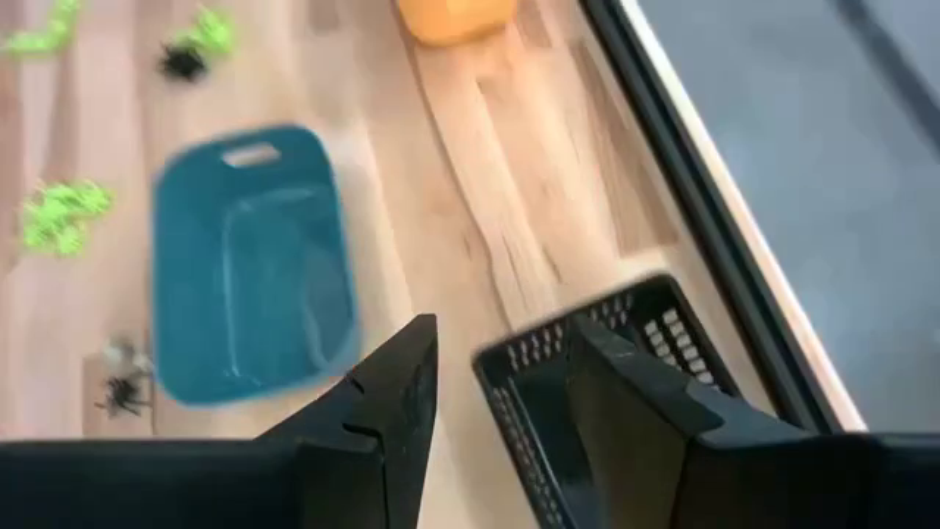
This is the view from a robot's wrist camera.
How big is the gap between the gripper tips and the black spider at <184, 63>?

about 398 mm

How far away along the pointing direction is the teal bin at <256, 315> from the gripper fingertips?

about 177 mm

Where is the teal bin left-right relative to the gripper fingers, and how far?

left 146 mm

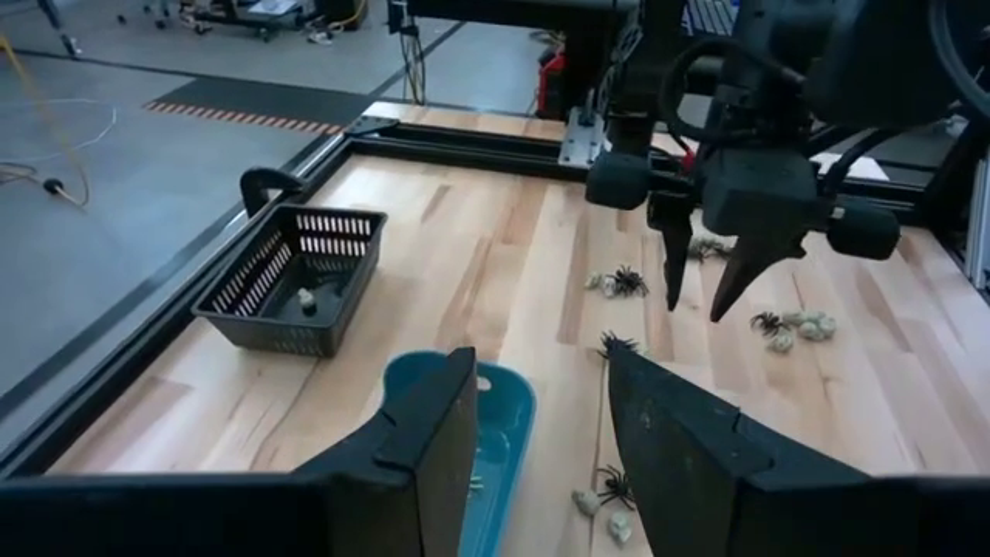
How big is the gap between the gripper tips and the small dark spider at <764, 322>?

about 413 mm

